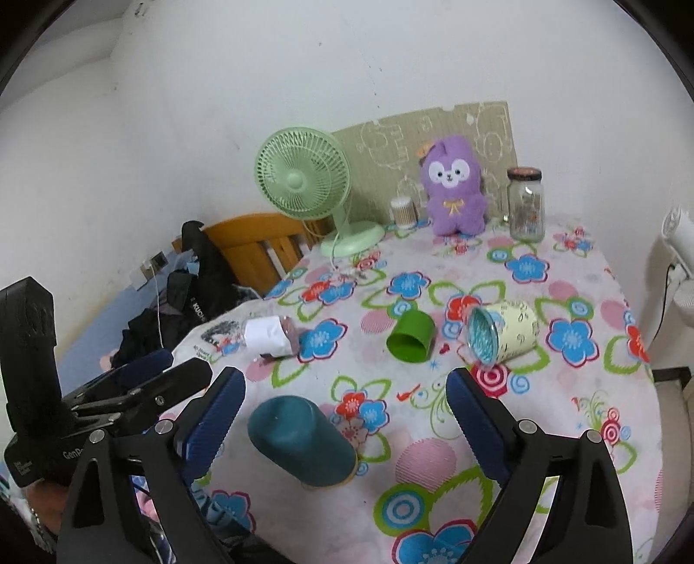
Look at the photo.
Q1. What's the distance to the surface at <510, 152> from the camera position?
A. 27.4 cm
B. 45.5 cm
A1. B

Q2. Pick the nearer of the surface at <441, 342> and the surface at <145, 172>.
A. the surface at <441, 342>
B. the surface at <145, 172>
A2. A

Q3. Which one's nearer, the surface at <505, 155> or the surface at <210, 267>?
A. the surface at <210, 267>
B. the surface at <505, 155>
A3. B

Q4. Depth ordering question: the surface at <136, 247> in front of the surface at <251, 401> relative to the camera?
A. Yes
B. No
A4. B

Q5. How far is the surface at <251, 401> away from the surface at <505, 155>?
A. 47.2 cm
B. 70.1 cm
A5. B

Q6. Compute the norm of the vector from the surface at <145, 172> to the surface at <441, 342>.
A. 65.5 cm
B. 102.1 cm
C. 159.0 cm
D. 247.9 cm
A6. C

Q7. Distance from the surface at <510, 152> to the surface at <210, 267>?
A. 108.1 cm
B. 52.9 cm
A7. A

